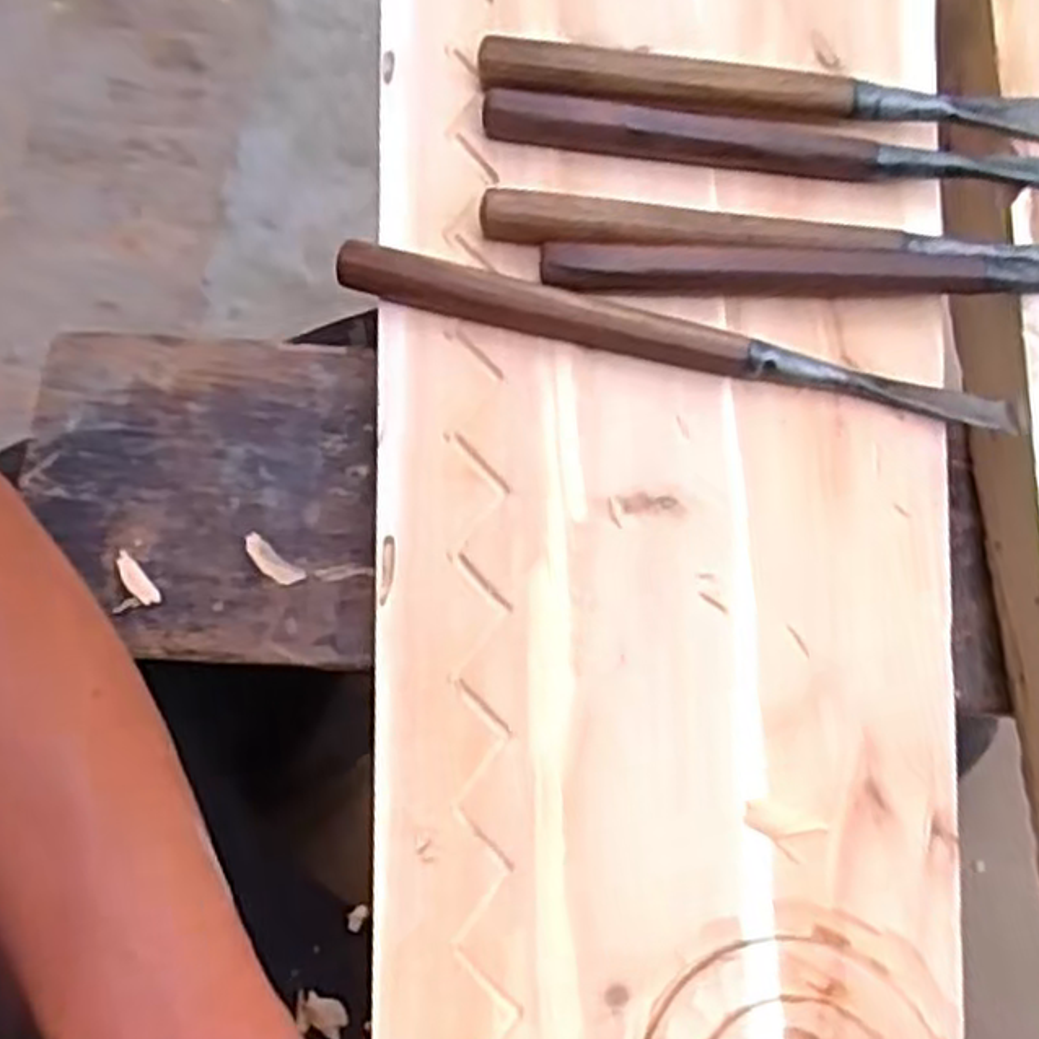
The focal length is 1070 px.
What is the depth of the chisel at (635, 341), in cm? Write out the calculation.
Edges: (336, 263), (1016, 419)
Real span ≈ 25.5 cm
Span in pixels = √((1016 - 336)² + (419 - 263)²) = 698 px
Distance = focal length · real span / span in pixels = 1070 · 25.5 / 698 = 39.1 cm
